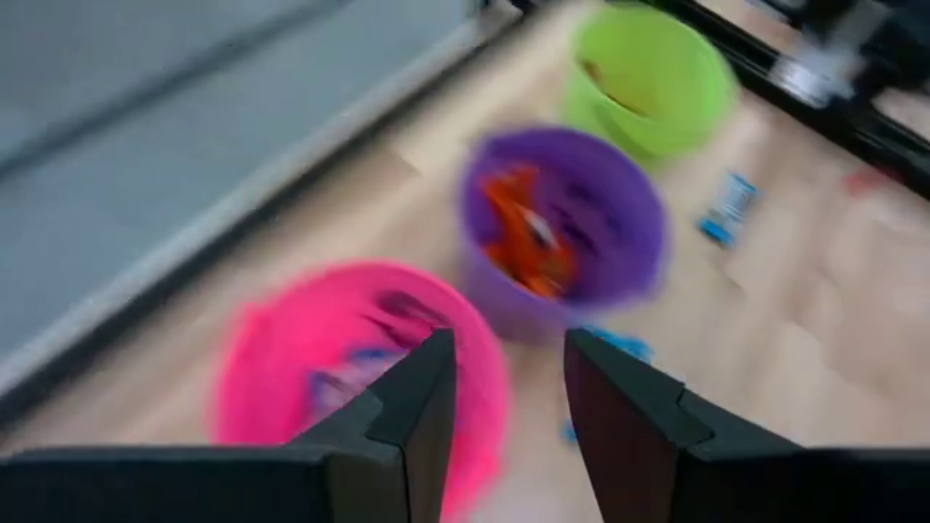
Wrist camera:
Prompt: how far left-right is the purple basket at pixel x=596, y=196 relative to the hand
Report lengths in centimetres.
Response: 9 centimetres right

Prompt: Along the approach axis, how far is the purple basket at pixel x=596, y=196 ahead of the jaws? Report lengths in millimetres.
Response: 276 millimetres

